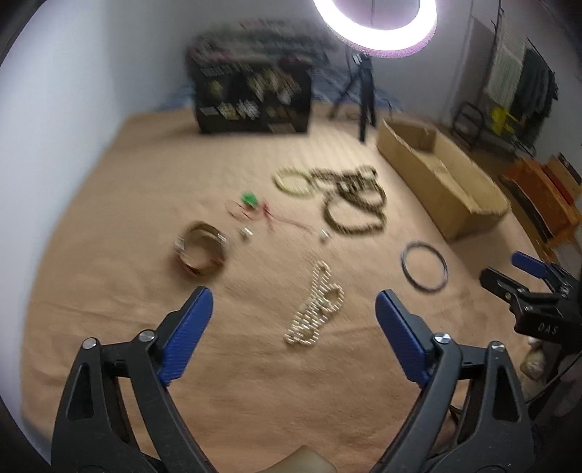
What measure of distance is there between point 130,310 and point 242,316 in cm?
12.0

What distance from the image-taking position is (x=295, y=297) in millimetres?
206

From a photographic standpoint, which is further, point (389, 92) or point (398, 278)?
point (389, 92)

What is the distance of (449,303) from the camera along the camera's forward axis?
0.203 metres

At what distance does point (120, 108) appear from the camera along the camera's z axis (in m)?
0.402

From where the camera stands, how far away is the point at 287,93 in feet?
1.199

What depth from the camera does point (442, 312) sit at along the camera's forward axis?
0.643 feet

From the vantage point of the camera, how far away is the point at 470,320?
18.7 cm

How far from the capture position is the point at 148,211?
258 mm

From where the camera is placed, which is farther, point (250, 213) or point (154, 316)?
point (250, 213)

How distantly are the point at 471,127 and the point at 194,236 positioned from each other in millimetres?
2799

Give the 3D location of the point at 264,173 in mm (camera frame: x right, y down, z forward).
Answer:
(-41, -83, 324)

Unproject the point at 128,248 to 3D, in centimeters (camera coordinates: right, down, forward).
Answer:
(-19.8, 2.3, 21.8)

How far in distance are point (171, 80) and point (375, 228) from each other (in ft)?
3.208

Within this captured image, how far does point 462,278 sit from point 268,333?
0.816ft

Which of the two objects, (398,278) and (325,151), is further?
(325,151)

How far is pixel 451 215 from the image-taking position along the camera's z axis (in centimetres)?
24.3
